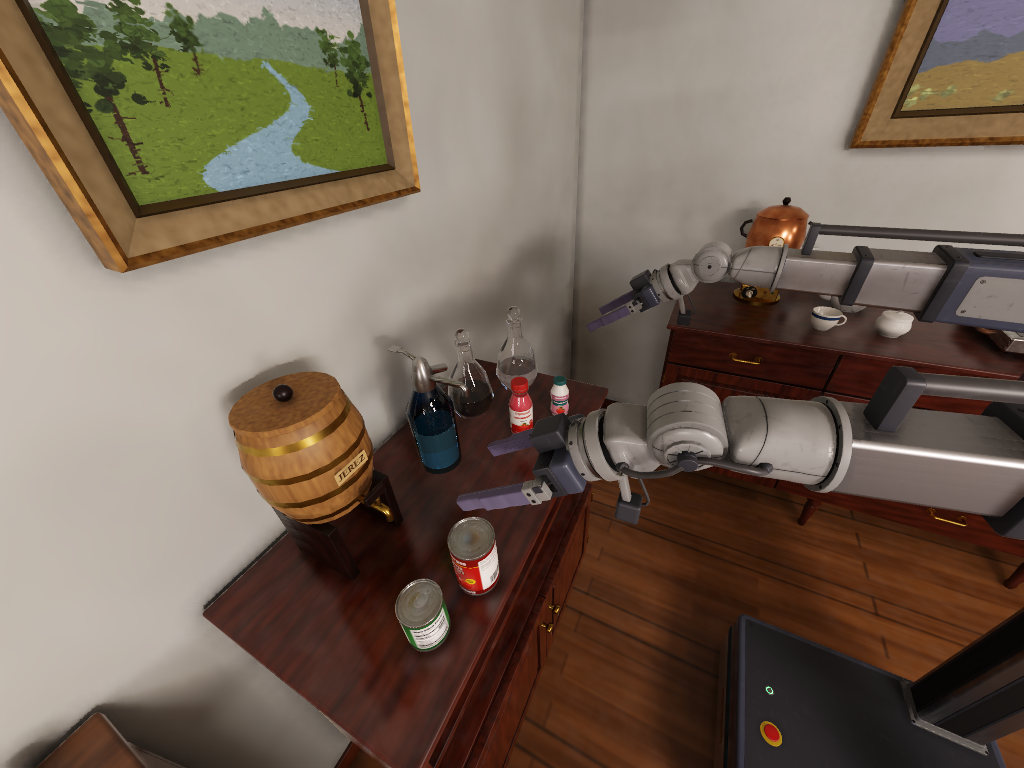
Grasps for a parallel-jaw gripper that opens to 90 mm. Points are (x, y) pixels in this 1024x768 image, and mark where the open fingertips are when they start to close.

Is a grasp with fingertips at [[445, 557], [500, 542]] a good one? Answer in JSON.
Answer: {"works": true}

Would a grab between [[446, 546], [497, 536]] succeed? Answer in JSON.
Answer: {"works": true}

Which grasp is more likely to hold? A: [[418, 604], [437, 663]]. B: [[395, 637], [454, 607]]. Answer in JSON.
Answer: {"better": "B", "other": "finger_hits_object"}

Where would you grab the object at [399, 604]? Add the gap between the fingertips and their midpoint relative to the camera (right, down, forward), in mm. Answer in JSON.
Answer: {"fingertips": [[394, 630], [449, 595]], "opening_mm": 88, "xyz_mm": [-134, 343, 571]}

